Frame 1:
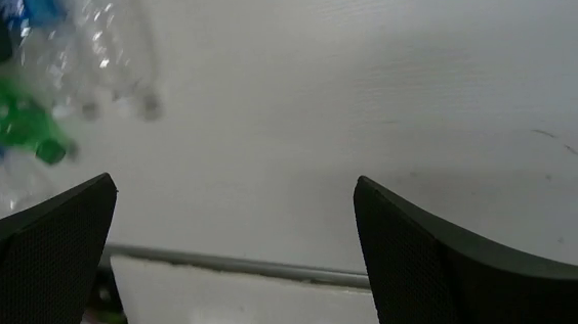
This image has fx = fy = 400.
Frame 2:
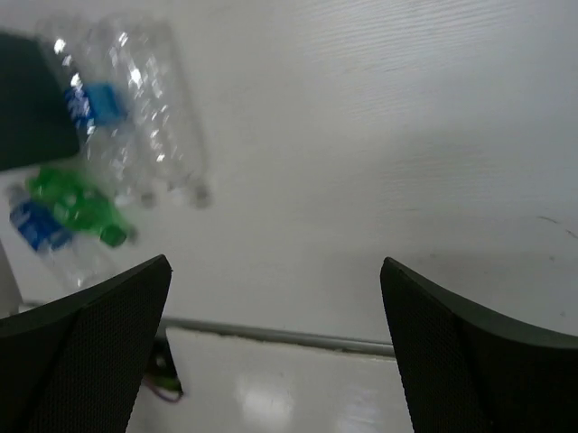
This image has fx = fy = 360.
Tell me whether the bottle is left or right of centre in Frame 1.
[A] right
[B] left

[B] left

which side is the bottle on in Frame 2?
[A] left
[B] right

[A] left

